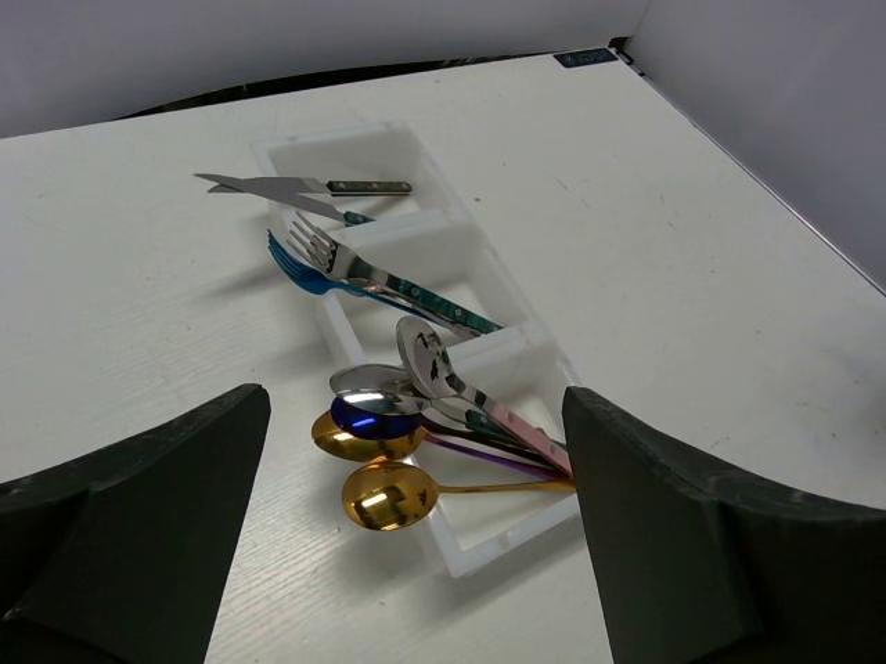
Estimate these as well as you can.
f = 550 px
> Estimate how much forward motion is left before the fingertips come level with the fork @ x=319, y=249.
The fork @ x=319, y=249 is 197 mm ahead.
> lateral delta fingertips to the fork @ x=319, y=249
73 mm left, more or less.
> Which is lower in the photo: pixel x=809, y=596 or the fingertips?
In the photo, pixel x=809, y=596 appears lower than the fingertips.
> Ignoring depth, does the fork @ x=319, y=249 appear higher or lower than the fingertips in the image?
In the image, the fork @ x=319, y=249 appears higher than the fingertips.
